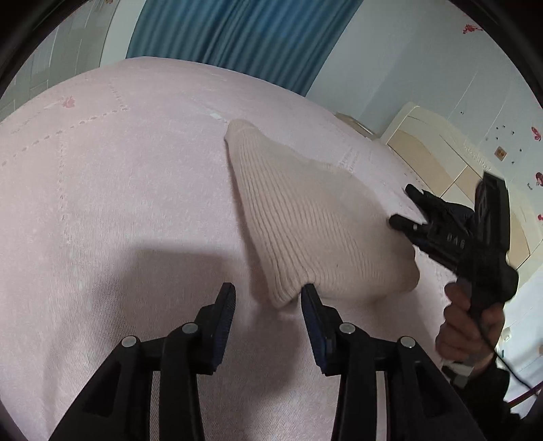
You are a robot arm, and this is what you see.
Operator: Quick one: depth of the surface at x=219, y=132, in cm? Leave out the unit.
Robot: 33.6
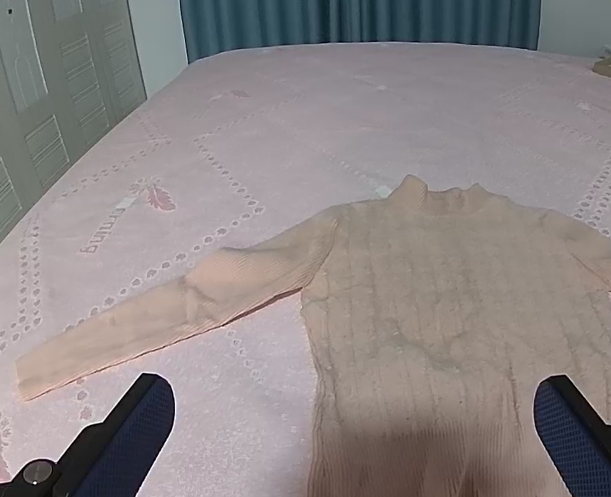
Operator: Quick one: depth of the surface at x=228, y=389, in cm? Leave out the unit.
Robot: 42.0
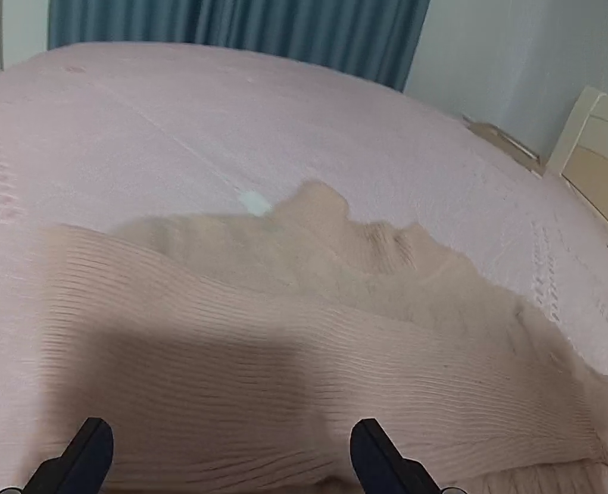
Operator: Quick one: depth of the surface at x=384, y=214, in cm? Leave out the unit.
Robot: 36.7
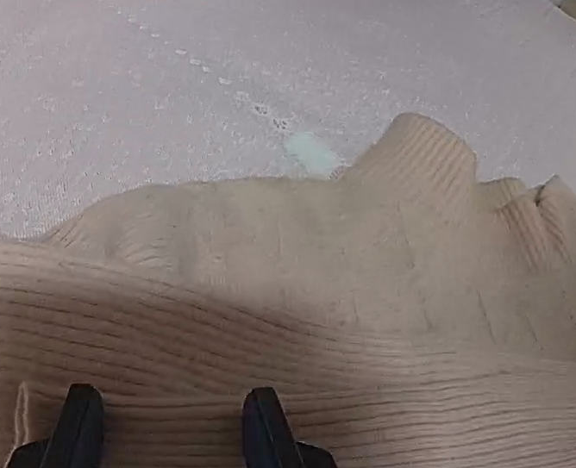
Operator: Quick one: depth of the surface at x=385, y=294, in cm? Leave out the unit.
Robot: 18.7
